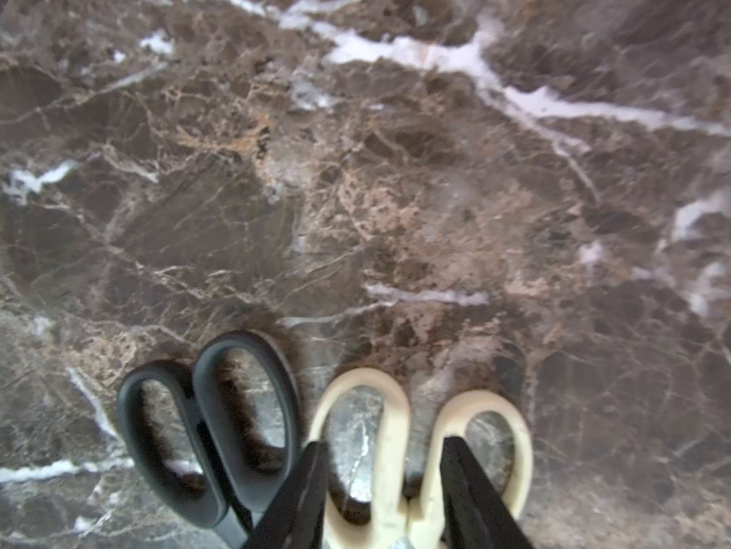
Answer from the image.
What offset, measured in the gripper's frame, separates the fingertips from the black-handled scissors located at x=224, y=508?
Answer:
61 mm to the left, 42 mm down, 10 mm forward.
